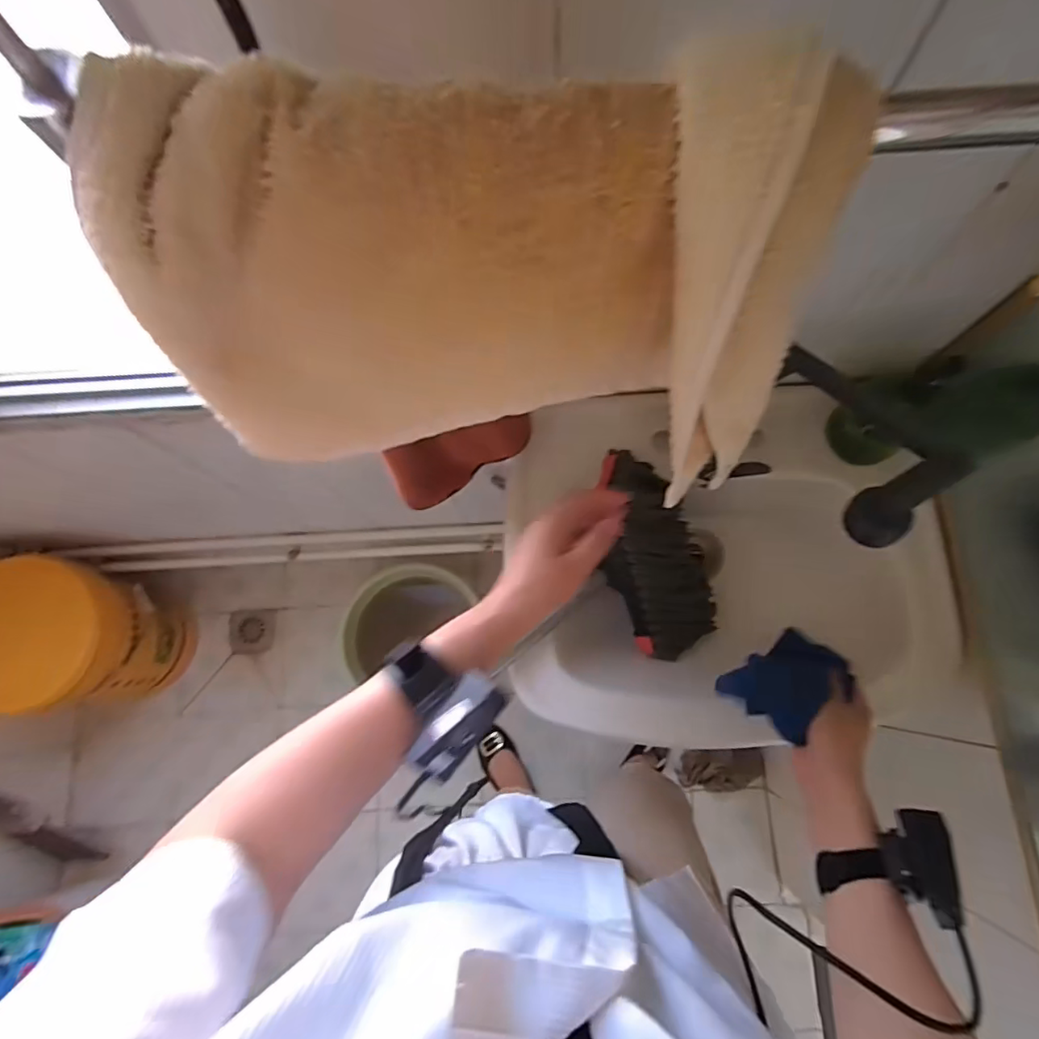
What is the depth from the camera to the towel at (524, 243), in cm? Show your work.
Edge pixels: (68, 171), (873, 151)
Actual size across the line of sight ≈ 33.2 cm
Size in pixels = √((873 − 68)² + (171 − 151)²) = 805 px
Focal length ≈ 550 px
Depth = focal length × actual size / size in pixels = 550 × 33.2 / 805 = 22.7 cm
